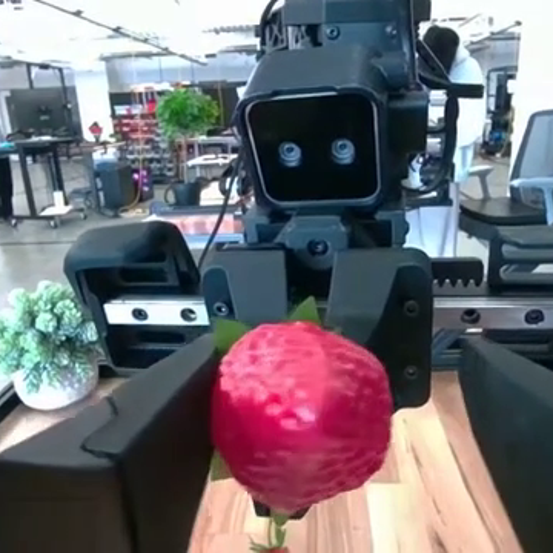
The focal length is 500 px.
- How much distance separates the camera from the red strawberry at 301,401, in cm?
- Looks like 9.0cm.
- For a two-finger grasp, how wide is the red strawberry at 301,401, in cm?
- 3.5cm wide.
